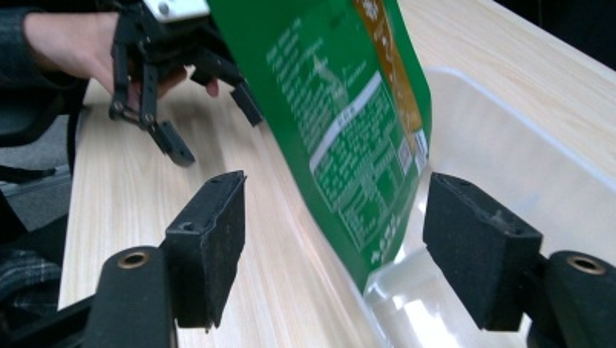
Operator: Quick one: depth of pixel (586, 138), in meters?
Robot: 0.327 m
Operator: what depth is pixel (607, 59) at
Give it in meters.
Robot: 1.123 m
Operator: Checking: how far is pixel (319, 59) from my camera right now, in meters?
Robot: 0.161 m
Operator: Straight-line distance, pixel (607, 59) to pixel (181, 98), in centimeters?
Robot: 139.9 cm
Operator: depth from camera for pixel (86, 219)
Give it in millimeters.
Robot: 289 mm
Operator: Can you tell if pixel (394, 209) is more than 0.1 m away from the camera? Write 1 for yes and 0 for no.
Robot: 1
